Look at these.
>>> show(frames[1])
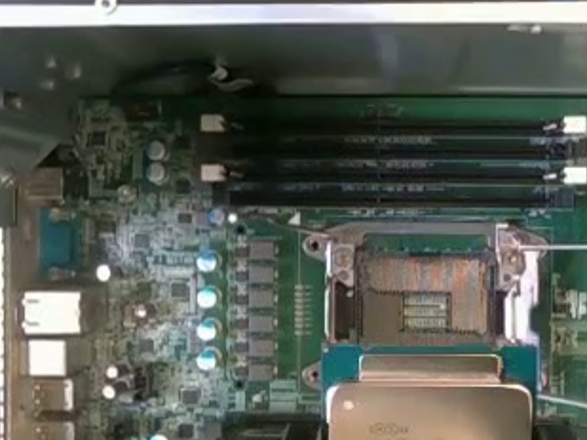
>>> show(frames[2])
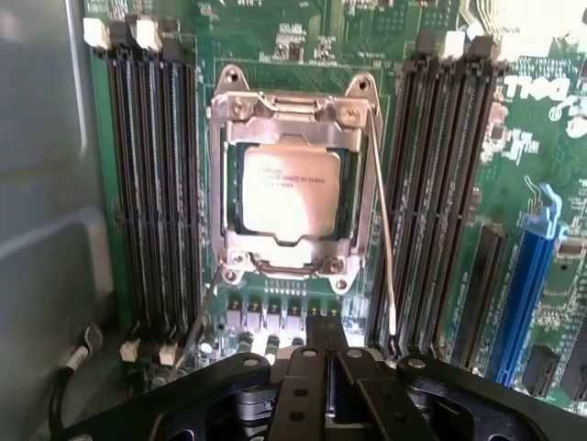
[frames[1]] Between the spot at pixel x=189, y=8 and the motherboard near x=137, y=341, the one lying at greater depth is the motherboard near x=137, y=341.
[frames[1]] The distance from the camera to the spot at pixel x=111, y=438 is 33 cm.
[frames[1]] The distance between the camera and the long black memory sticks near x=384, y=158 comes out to 32 cm.
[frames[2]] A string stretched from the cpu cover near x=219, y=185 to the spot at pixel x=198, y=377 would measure 9 cm.
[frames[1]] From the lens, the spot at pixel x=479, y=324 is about 30 cm away.
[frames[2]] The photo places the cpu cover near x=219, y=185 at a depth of 16 cm.
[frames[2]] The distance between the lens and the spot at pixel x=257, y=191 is 16 cm.
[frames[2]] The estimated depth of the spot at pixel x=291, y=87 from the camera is 15 cm.
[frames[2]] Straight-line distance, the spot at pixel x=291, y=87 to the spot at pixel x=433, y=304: 12 cm.
